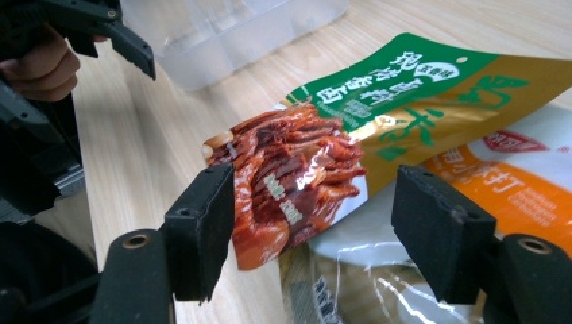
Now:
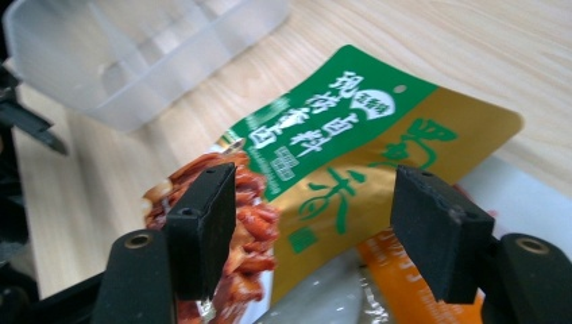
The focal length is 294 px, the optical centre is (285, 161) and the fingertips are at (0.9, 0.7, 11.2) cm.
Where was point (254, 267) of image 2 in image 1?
[341, 178]
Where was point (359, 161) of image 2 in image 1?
[434, 103]
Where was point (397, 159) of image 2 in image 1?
[470, 103]
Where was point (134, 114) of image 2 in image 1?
[200, 72]
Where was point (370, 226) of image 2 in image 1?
[455, 144]
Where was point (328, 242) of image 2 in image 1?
[417, 154]
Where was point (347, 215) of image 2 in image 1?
[430, 138]
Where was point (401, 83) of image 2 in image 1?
[462, 55]
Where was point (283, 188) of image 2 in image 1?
[363, 122]
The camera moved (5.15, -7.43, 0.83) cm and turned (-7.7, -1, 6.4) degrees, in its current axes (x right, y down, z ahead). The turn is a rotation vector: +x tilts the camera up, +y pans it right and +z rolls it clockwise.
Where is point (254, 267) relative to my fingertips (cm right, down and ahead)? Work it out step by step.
Same point in image 1: (341, 178)
Lens distortion: small
With the camera's turn undone = (341, 178) rotated by (7.7, 1, -6.4) degrees = (346, 132)
Disparity in y = 132 - 267 = -135 px
Pixels from centre = 132 - 161 = -29 px
Depth = (focal length * move down - pixels from centre * move ahead) / disparity = (294 * (-7.43) - (-29) * 0.83) / (-135) = (-2184.42 - (-24.07)) / (-135) = -2160.35 / (-135) = 16.0 cm
Right of the camera = (x - centre x) * depth / focal length = (254 - 285) * 16.0 / 294 = -1.7 cm
Down from the camera = (y - centre y) * depth / focal length = (267 - 161) * 16.0 / 294 = 5.8 cm
Offset = (right, down, depth) - fingertips = (-1.7, 5.8, 16.0) - (0.9, 0.7, 11.2) = (-2.6, 5.1, 4.8) cm
Between the fingers? no
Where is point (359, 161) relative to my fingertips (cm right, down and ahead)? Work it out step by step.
Same point in image 1: (434, 103)
Lens distortion: small
With the camera's turn undone = (434, 103) rotated by (7.7, 1, -6.4) degrees = (437, 42)
Disparity in y = 42 - 161 = -119 px
Pixels from centre = 42 - 161 = -119 px
Depth = (focal length * move down - pixels from centre * move ahead) / disparity = (294 * (-7.43) - (-119) * 0.83) / (-119) = (-2184.42 - (-98.77)) / (-119) = -2085.65 / (-119) = 17.5 cm
Right of the camera = (x - centre x) * depth / focal length = (359 - 285) * 17.5 / 294 = 4.4 cm
Down from the camera = (y - centre y) * depth / focal length = (161 - 161) * 17.5 / 294 = 0.0 cm
Offset = (right, down, depth) - fingertips = (4.4, 0.0, 17.5) - (0.9, 0.7, 11.2) = (3.5, -0.7, 6.3) cm
Between the fingers? no
